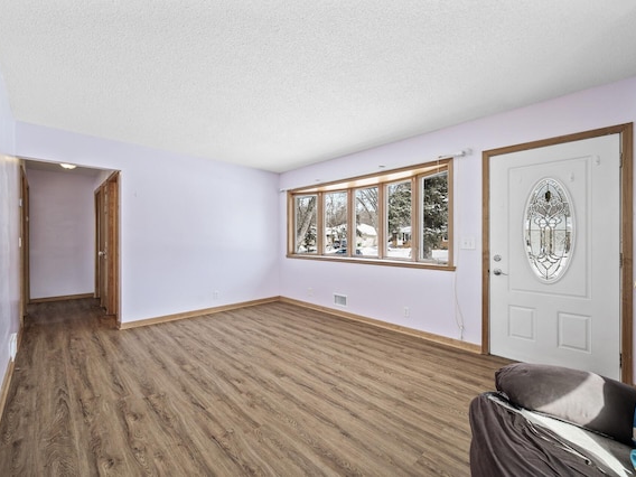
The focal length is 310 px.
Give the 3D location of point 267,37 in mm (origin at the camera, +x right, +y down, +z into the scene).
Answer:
(-321, -1259, 1967)

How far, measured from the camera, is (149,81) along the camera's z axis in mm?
2511

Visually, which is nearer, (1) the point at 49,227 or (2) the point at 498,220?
(2) the point at 498,220

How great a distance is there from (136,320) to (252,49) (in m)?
3.82

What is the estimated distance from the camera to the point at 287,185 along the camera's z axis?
19.3ft

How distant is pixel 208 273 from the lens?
199 inches

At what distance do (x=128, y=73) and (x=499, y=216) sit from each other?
3538 mm

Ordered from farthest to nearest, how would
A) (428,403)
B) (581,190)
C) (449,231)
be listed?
(449,231)
(581,190)
(428,403)

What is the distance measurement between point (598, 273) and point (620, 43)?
1708mm

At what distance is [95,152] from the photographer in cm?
396

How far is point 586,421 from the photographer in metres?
1.23

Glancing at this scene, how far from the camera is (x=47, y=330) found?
13.2 feet

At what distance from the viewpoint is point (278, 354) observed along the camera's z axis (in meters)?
3.27

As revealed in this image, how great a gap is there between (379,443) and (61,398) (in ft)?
7.76

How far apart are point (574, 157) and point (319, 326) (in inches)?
130

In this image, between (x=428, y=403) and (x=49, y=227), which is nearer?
(x=428, y=403)

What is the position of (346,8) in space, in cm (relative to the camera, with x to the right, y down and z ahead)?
(15, -126, 172)

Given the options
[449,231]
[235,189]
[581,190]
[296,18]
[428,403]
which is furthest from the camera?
[235,189]

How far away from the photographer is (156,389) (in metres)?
2.52

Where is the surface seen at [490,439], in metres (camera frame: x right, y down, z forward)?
(0.62, 0.73, 1.14)

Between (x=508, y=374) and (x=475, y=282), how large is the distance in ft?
6.78

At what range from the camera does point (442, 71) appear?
7.78 feet

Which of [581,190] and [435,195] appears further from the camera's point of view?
[435,195]
